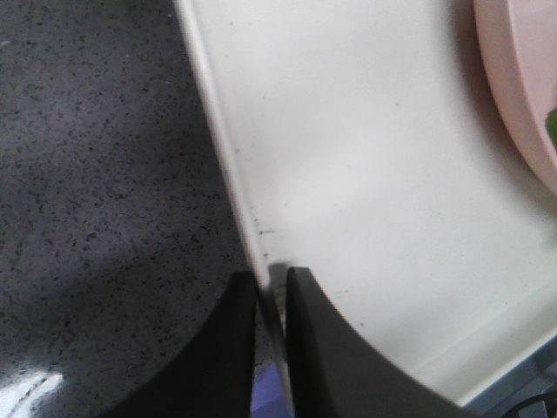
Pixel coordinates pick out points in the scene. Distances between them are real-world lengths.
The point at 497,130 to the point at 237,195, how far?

~10.9 centimeters

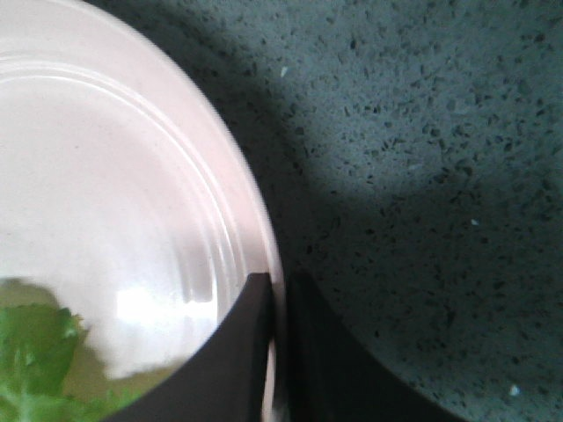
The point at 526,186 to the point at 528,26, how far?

~4.1 centimeters

